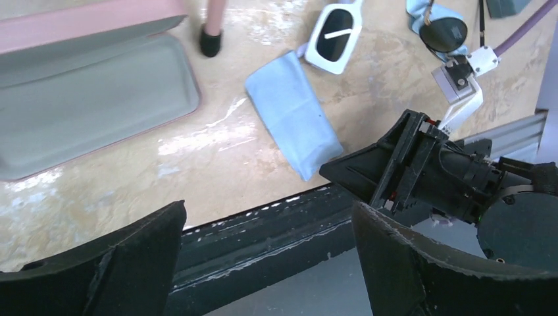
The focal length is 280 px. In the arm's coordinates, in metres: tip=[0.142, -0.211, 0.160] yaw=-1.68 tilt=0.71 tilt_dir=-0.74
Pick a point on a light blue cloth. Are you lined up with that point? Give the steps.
Light blue cloth: at (279, 90)
Spot straight below the gripper: (203, 145)
Error right in the image ≈ 0.082 m
Error up in the image ≈ 0.052 m
Image right, in the arm's axes = (cos(yaw), sin(yaw)) = (cos(-1.68), sin(-1.68)) = (-0.109, -0.994)
Image up, in the arm's axes = (-sin(yaw), cos(yaw)) = (0.994, -0.109)
Move = error right · image right + error up · image up = 0.082 · (-0.109, -0.994) + 0.052 · (0.994, -0.109) = (0.043, -0.087) m
Goal = tip + move = (0.142, -0.211) + (0.043, -0.087) = (0.185, -0.298) m
Length of the move = √(0.043² + (-0.087)²) = 0.097 m
Lined up (within 0.02 m)? 0.097 ≥ 0.02, so no
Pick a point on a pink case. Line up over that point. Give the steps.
Pink case: at (97, 79)
Spot straight below the gripper: (203, 145)
Error right in the image ≈ -0.080 m
Error up in the image ≈ 0.063 m
Image right, in the arm's axes = (cos(yaw), sin(yaw)) = (cos(-1.68), sin(-1.68)) = (-0.109, -0.994)
Image up, in the arm's axes = (-sin(yaw), cos(yaw)) = (0.994, -0.109)
Move = error right · image right + error up · image up = -0.080 · (-0.109, -0.994) + 0.063 · (0.994, -0.109) = (0.071, 0.073) m
Goal = tip + move = (0.142, -0.211) + (0.071, 0.073) = (0.213, -0.138) m
Length of the move = √(0.071² + 0.073²) = 0.102 m
Already lined up (within 0.02 m)? 0.102 ≥ 0.02, so no
